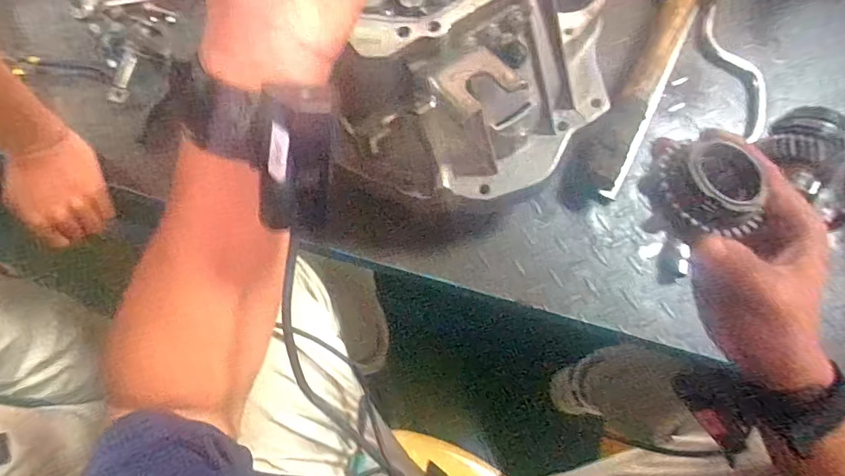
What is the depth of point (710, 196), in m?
0.260
